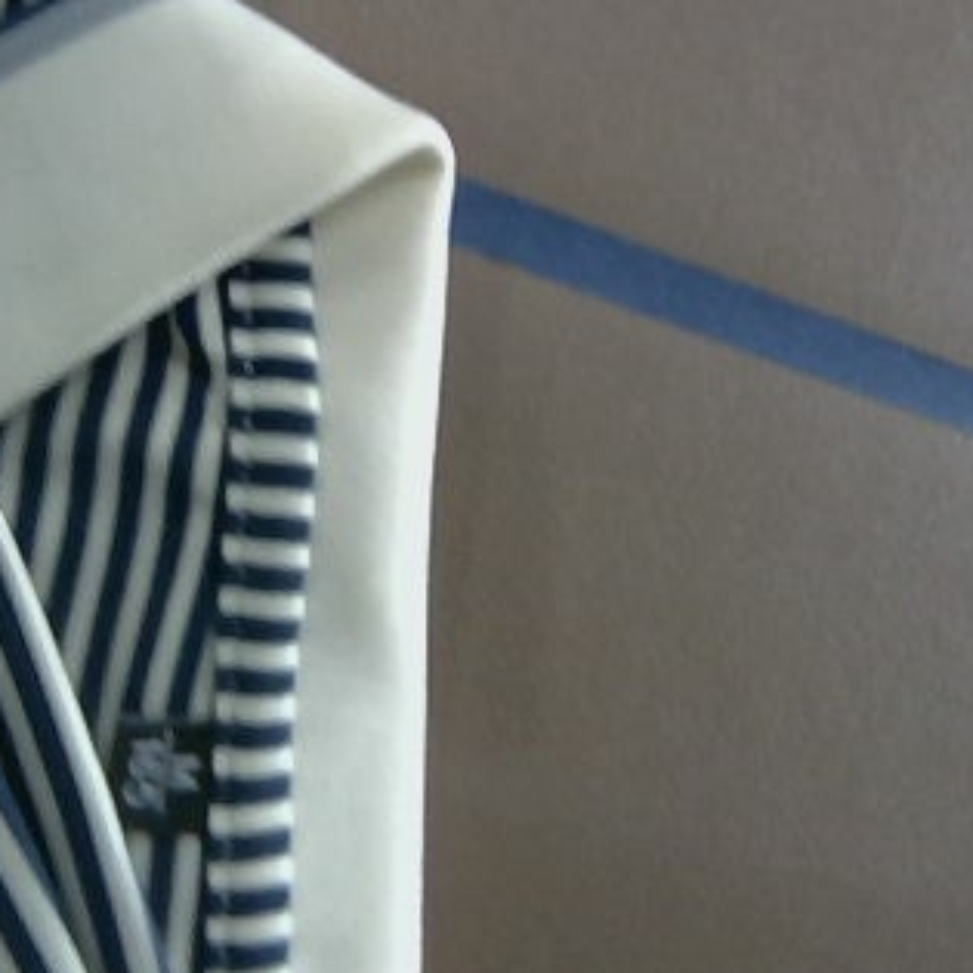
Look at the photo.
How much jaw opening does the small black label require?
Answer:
The real-world width of the small black label is close to 0.5 inches.
